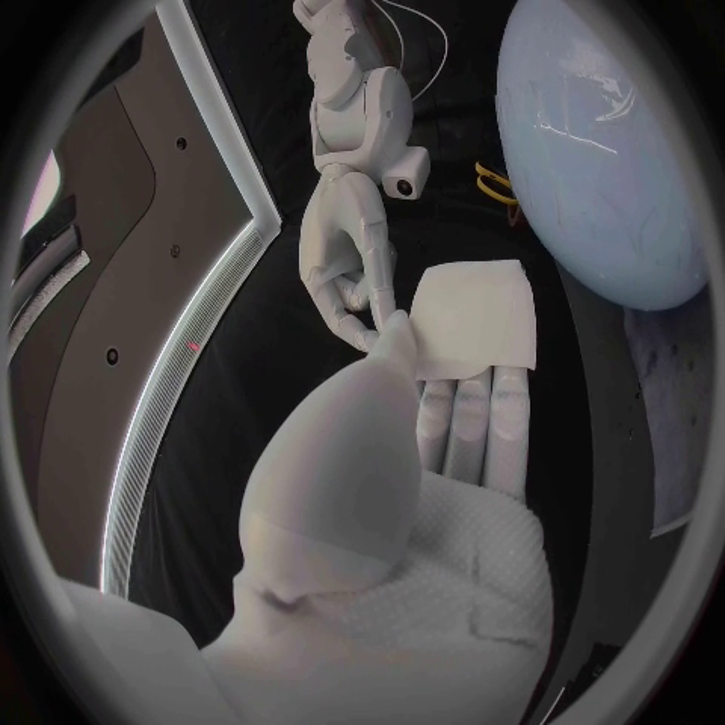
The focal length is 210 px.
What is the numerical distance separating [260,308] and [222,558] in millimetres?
939

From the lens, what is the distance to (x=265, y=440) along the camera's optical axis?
654 millimetres

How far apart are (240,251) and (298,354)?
36.69 inches

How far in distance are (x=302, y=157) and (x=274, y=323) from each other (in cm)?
84.9

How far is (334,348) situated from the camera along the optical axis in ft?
2.374

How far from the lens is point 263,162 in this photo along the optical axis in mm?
1064

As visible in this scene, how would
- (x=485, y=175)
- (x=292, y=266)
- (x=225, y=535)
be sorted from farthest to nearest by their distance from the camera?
(x=292, y=266) > (x=225, y=535) > (x=485, y=175)

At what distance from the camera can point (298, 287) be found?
0.962 m

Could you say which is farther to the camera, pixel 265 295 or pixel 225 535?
pixel 265 295

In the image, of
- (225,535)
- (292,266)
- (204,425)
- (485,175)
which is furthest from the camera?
(292,266)

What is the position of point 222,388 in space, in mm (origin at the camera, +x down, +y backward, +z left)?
(100, -845, 684)

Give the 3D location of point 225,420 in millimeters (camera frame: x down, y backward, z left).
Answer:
(199, -752, 600)

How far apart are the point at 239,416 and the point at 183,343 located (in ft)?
2.171

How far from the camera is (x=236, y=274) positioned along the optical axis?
118.7cm

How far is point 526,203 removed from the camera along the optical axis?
0.089m

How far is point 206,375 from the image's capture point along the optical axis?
3.070 ft

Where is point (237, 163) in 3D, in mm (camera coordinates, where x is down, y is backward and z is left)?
(-1048, -950, 836)

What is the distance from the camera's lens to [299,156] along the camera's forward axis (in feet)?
3.184

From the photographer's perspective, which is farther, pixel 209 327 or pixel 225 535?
pixel 209 327

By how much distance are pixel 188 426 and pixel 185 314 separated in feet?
1.735

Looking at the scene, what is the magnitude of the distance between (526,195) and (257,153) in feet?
5.400

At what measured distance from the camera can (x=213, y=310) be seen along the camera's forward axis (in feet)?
3.576

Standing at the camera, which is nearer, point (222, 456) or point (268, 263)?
point (222, 456)
